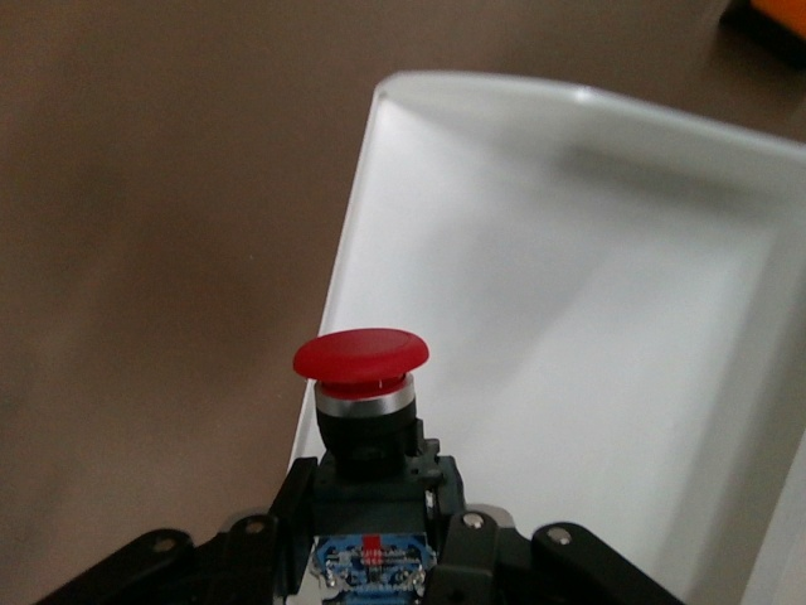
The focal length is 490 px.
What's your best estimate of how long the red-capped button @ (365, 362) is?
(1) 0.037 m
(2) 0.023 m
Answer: (1)
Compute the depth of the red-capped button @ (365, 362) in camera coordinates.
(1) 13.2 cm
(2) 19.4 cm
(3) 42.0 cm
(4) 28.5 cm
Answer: (1)
